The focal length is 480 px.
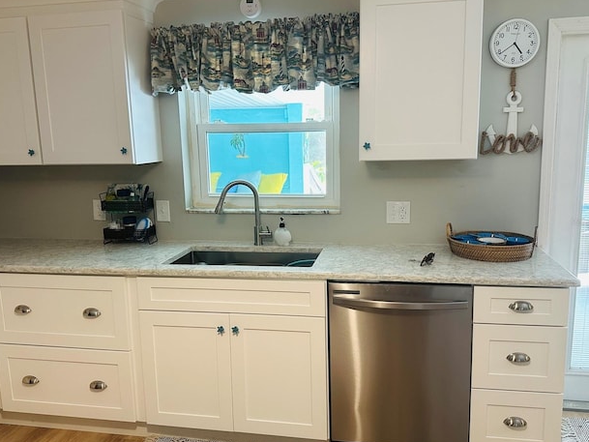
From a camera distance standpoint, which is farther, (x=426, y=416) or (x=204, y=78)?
(x=204, y=78)

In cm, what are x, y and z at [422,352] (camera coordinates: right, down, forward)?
(54, 55, 199)

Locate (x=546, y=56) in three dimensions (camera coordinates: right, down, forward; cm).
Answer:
(118, -77, 221)

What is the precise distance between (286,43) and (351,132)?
543 mm

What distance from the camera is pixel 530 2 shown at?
220 centimetres

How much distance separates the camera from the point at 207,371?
2184mm

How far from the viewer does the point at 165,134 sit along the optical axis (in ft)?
8.61

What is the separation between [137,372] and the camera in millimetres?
2259

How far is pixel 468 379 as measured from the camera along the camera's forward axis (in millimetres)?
1981

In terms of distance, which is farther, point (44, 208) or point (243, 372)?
point (44, 208)

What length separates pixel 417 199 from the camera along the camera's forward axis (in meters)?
2.44

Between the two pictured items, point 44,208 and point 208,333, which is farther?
point 44,208

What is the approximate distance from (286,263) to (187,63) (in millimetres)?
1152

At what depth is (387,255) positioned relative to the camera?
2.27 meters

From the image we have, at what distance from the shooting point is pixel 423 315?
1962 millimetres

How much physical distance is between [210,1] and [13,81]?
107 centimetres

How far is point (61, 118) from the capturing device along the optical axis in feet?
7.84

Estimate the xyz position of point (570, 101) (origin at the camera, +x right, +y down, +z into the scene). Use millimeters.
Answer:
(1320, -574, 2268)

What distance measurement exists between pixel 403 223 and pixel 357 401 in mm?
918

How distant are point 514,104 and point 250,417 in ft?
6.31

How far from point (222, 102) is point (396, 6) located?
1.07 meters
